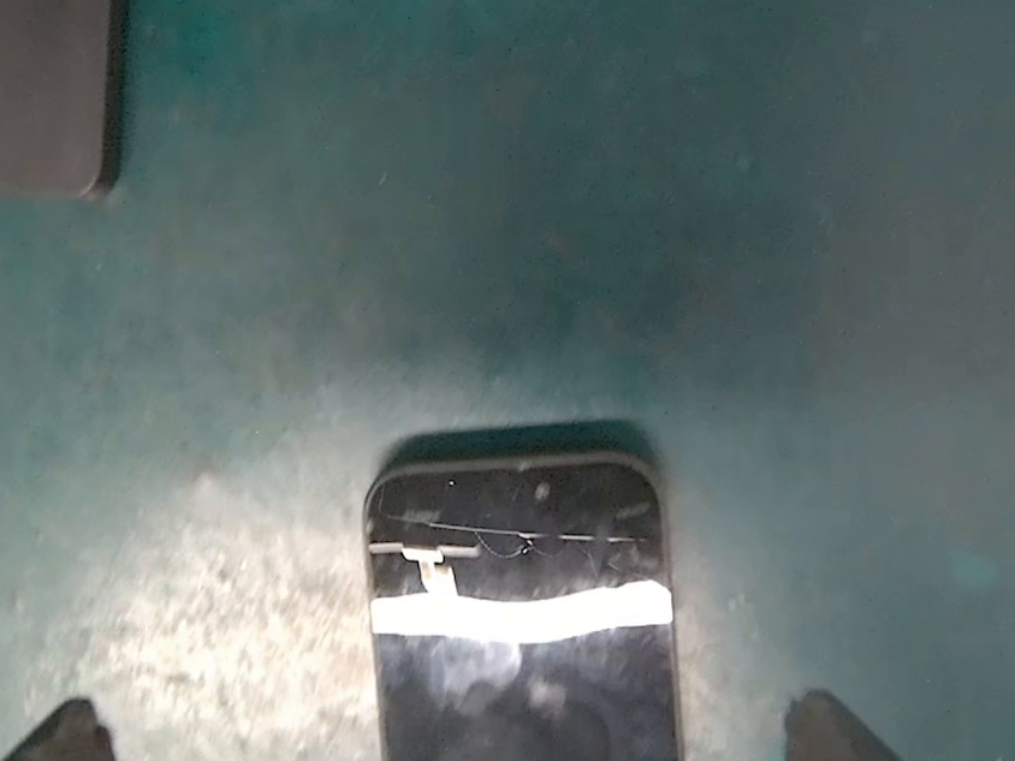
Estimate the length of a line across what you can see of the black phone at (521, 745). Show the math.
Actual size: about 6.8 cm
Edge pixels: (384, 754), (679, 735)
Size in pixels = sqrt((679 - 384)^2 + (754 - 735)^2) = 296 px
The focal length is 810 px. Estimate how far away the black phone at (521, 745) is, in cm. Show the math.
Distance = focal length * actual size / size in pixels = 810 * 6.8 / 296 = 18.6 cm
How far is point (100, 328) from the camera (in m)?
0.205
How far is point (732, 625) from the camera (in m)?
0.190
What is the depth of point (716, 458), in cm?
19.0
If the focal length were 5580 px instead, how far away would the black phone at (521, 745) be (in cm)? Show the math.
Distance = focal length * actual size / size in pixels = 5580 * 6.8 / 296 = 128.2 cm
